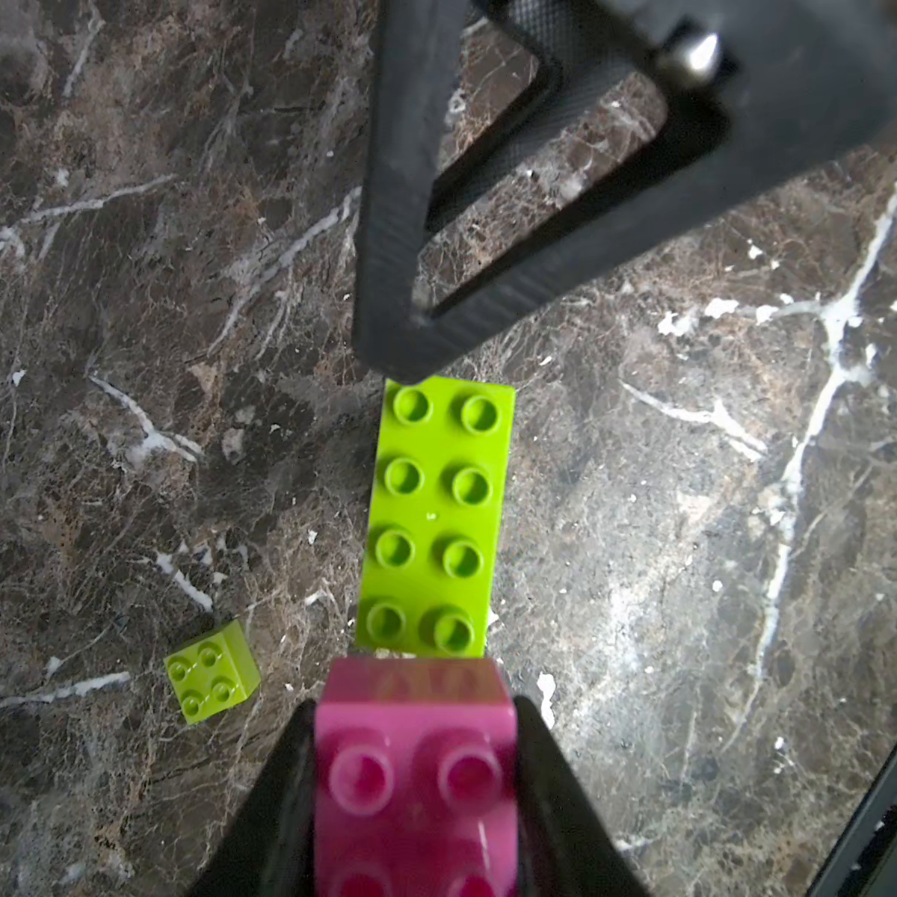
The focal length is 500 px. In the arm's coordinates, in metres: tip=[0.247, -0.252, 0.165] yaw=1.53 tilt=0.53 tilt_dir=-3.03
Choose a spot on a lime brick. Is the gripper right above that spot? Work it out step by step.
Lime brick: pixel (443, 443)
Spot straight below the gripper: (404, 720)
Error right in the image ≈ 0.007 m
Error up in the image ≈ 0.049 m
Image right, in the arm's axes = (cos(yaw), sin(yaw)) = (cos(1.53), sin(1.53)) = (0.041, 0.999)
Image up, in the arm's axes = (-sin(yaw), cos(yaw)) = (-0.999, 0.041)
Move = error right · image right + error up · image up = 0.007 · (0.041, 0.999) + 0.049 · (-0.999, 0.041) = (-0.049, 0.009) m
Target = tip + move = (0.247, -0.252) + (-0.049, 0.009) = (0.198, -0.243) m
Distance to move = √((-0.049)² + 0.009²) = 0.050 m
Lined up (within 0.02 m)? 0.050 ≥ 0.02, so no
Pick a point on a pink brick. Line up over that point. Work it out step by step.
Pink brick: pixel (413, 720)
Spot straight below the gripper: (404, 720)
Error right in the image ≈ 0.004 m
Error up in the image ≈ 0.011 m
Image right, in the arm's axes = (cos(yaw), sin(yaw)) = (cos(1.53), sin(1.53)) = (0.041, 0.999)
Image up, in the arm's axes = (-sin(yaw), cos(yaw)) = (-0.999, 0.041)
Move = error right · image right + error up · image up = 0.004 · (0.041, 0.999) + 0.011 · (-0.999, 0.041) = (-0.011, 0.004) m
Target = tip + move = (0.247, -0.252) + (-0.011, 0.004) = (0.236, -0.248) m
Distance to move = √((-0.011)² + 0.004²) = 0.012 m
Lined up already (within 0.02 m)? 0.012 < 0.02, so yes
